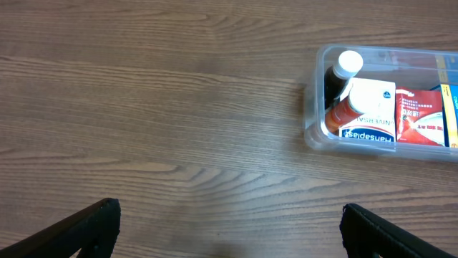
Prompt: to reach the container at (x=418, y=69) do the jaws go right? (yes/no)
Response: Yes.

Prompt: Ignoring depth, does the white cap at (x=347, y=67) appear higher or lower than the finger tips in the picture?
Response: Higher.

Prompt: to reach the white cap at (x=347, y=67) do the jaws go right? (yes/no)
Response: Yes.

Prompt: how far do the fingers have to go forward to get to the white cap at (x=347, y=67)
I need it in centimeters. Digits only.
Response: 21.1

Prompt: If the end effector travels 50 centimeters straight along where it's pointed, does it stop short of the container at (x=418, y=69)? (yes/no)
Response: No.

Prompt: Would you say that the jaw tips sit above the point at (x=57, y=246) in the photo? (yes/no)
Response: Yes.

